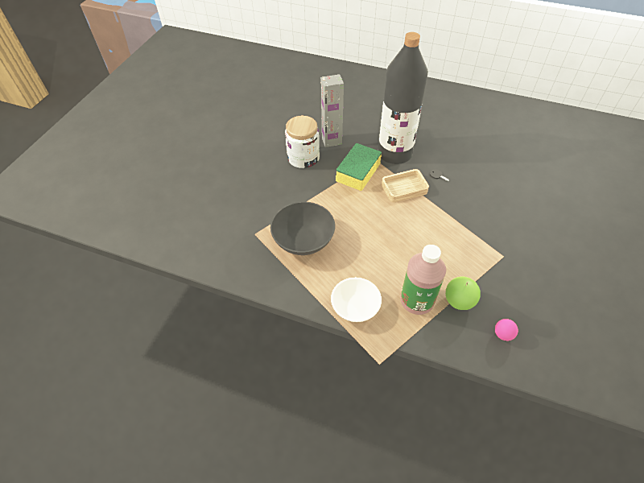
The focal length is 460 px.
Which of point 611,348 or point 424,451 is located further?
point 424,451

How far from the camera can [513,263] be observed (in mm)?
975

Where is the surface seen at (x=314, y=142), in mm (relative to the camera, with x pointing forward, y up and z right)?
(1097, 233, -18)

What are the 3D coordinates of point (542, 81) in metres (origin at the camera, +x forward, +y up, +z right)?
(1.266, 0.436, 0.603)

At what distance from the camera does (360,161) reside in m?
1.105

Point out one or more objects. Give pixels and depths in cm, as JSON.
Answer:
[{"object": "bowl", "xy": [356, 299], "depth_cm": 92.2}, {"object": "tray", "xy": [405, 185], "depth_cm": 110.7}, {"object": "bottle", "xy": [402, 101], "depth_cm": 101.1}]

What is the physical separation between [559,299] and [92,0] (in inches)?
74.68

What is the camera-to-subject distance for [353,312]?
904 millimetres

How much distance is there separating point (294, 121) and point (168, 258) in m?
0.425

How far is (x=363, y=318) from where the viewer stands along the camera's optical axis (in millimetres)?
889

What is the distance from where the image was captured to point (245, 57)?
145.0 centimetres

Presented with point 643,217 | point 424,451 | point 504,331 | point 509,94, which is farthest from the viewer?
point 424,451

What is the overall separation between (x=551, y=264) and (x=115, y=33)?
5.751ft

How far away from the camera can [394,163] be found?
1157mm

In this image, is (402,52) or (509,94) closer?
(402,52)

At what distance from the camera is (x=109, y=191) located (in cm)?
111.5

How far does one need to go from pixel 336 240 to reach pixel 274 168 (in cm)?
27.2

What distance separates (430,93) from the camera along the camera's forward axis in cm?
132.8
